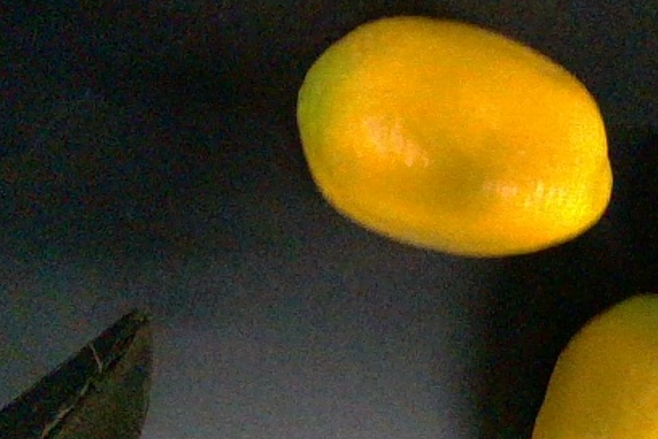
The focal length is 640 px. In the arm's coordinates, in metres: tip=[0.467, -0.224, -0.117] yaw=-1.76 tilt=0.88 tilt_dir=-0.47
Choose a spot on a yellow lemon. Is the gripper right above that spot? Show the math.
Yellow lemon: at (455, 134)
Where the gripper would land: (300, 360)
Offset right in the picture ≈ 0.020 m
Offset up in the picture ≈ 0.046 m
Picture right, in the arm's axes = (cos(yaw), sin(yaw)) = (cos(-1.76), sin(-1.76)) = (-0.188, -0.982)
Picture up, in the arm's axes = (-sin(yaw), cos(yaw)) = (0.982, -0.188)
Move = offset right × picture right + offset up × picture up = 0.020 × (-0.188, -0.982) + 0.046 × (0.982, -0.188) = (0.041, -0.028) m
Goal = tip + move = (0.467, -0.224) + (0.041, -0.028) = (0.508, -0.252) m
Length of the move = √(0.041² + (-0.028)²) = 0.050 m
Lined up (within 0.02 m)? 0.050 ≥ 0.02, so no
